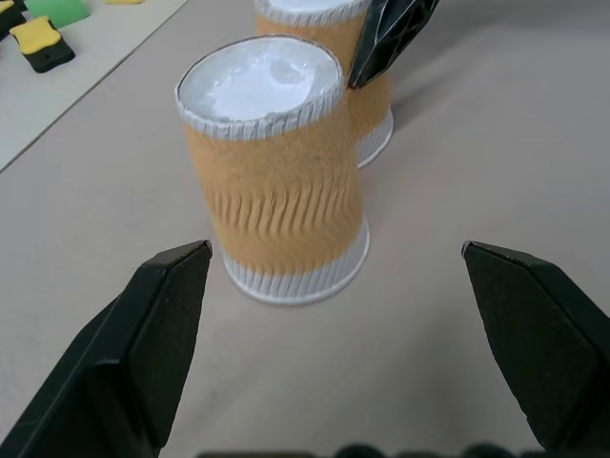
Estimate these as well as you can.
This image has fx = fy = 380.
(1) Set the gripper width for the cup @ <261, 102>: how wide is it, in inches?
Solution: Close to 2.3 inches.
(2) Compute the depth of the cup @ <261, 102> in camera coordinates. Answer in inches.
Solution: Maybe 4.7 inches.
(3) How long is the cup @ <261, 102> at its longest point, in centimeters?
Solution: 10.6 centimeters or so.
